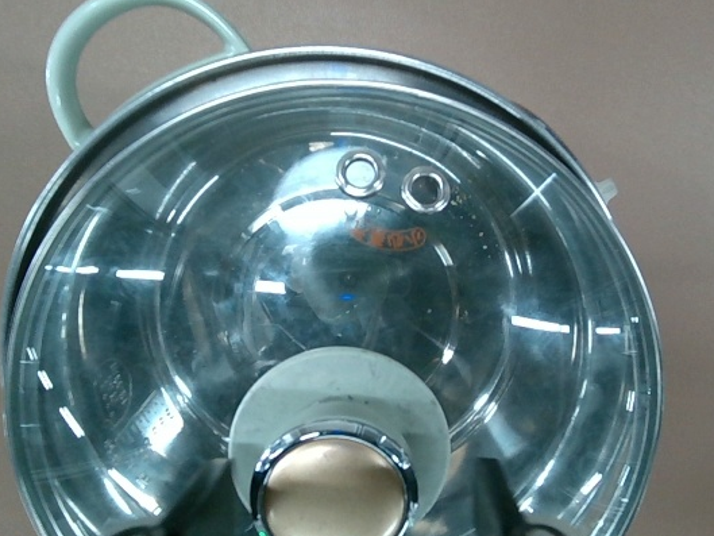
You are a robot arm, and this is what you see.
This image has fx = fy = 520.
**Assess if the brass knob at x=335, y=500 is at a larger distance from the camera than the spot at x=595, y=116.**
no

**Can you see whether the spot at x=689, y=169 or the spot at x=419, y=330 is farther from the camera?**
the spot at x=689, y=169

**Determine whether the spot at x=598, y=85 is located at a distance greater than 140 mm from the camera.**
yes

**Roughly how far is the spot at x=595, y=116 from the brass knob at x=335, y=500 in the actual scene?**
roughly 276 mm

